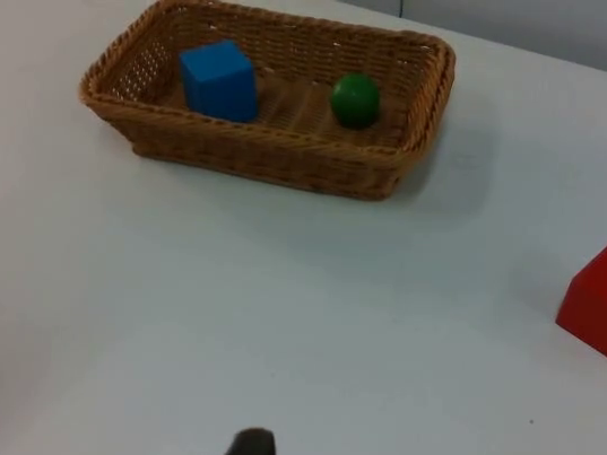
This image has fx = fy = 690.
Prompt: Tap the blue cube at column 218, row 73 on its side nearest the green ball. Does it scoot left or right as the camera sees it?
Options: right | left
Response: left

Prompt: If the green ball's image x-coordinate (increasing rightward) were mistakenly reported using the blue cube at column 218, row 73's, would the value be too large or too small?
Options: too small | too large
Response: too small

